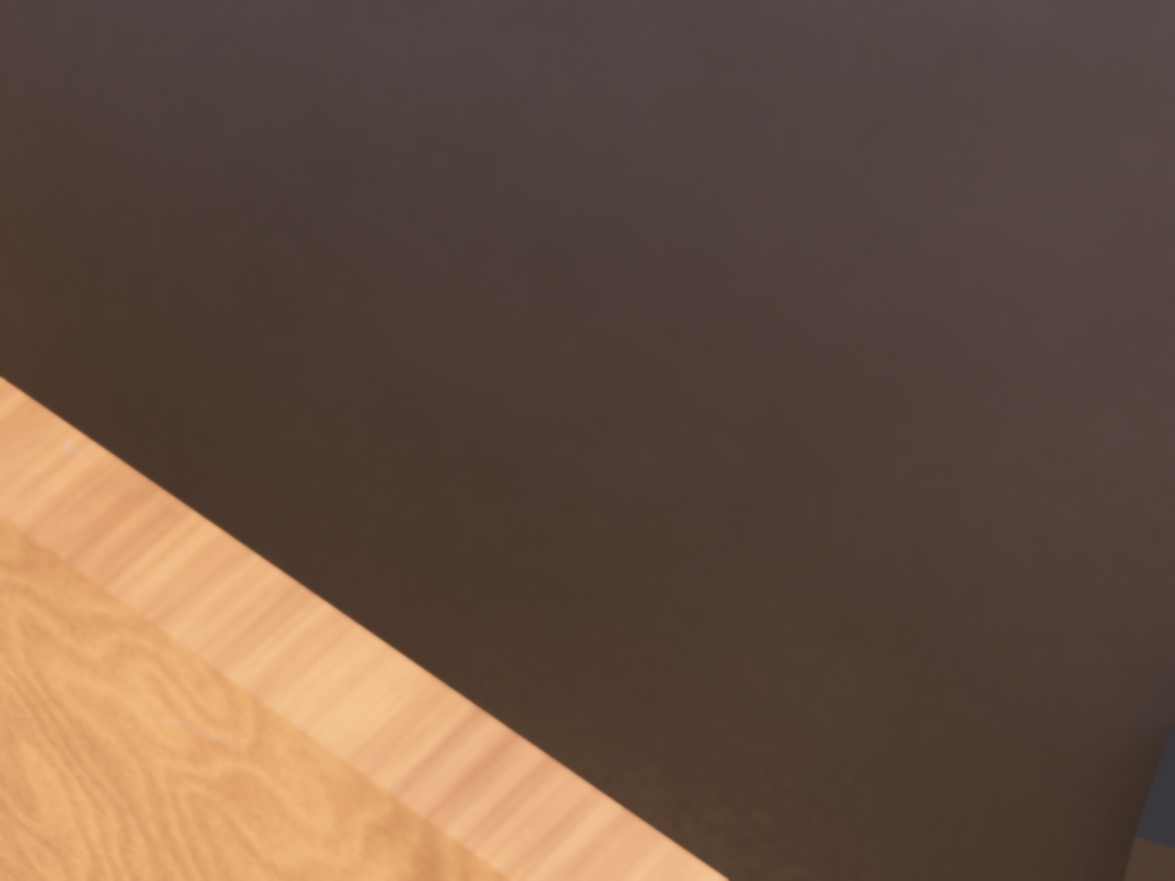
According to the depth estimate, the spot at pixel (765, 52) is 51.6 centimetres from the camera.
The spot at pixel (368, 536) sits 65.9 centimetres from the camera.
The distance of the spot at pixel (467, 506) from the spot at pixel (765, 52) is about 15.3 centimetres.
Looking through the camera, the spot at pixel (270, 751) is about 48.9 centimetres away.
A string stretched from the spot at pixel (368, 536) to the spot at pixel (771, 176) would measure 15.8 centimetres.
